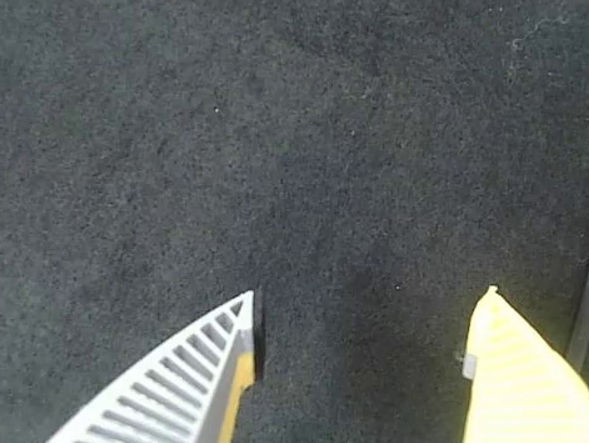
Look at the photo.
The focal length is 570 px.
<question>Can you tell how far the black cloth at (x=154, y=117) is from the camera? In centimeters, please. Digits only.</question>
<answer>17.0</answer>
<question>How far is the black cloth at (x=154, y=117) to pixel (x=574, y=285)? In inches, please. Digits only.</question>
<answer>5.2</answer>
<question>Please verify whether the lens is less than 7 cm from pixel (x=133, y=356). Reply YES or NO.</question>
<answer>NO</answer>
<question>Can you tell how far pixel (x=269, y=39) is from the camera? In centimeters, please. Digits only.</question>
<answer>17.4</answer>
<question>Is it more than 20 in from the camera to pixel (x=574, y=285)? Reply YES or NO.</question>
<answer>NO</answer>
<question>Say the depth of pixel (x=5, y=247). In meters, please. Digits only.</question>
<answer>0.166</answer>
